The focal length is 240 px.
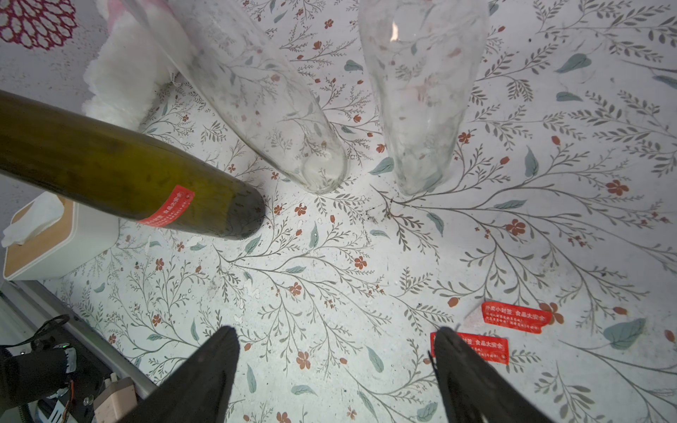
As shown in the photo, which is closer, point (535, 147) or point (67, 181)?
point (67, 181)

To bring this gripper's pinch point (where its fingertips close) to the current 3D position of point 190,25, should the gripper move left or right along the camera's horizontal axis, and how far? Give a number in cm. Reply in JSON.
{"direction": "left", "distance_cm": 8.4}

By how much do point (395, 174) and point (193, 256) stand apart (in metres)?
0.322

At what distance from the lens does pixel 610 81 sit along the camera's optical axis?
24.6 cm

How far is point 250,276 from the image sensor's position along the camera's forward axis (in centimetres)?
32.5

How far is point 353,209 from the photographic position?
0.990ft

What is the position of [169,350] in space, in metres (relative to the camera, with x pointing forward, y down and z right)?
(0.339, 0.192, -0.238)

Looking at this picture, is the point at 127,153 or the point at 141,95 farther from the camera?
the point at 141,95

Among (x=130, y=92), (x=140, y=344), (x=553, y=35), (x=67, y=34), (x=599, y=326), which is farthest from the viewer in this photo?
(x=67, y=34)

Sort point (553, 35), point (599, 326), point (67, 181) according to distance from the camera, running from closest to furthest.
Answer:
point (67, 181) → point (599, 326) → point (553, 35)

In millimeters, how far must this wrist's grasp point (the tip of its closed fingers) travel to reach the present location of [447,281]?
195

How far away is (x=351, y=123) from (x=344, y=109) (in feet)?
0.085

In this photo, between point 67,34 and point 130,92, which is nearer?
point 130,92

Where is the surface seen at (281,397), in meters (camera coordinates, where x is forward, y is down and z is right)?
(0.274, 0.207, -0.063)

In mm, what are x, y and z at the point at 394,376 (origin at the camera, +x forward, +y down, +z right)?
(244, 163, 61)

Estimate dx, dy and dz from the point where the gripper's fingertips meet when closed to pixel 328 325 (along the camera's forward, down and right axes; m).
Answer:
(0.182, 0.078, -0.008)

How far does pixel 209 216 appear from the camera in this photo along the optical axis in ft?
0.839

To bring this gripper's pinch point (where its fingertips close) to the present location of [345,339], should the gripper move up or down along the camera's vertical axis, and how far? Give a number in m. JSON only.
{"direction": "down", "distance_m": 0.089}

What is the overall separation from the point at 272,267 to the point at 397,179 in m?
0.193

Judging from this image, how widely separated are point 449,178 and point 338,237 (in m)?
0.147

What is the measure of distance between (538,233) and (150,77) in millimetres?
603

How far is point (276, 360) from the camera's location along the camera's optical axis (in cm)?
28.6

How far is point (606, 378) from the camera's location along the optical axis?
196 millimetres

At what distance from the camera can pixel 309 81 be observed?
14.86 inches

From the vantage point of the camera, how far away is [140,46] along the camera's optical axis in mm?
389

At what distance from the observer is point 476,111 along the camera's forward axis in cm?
28.2

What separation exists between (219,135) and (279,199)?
177 millimetres
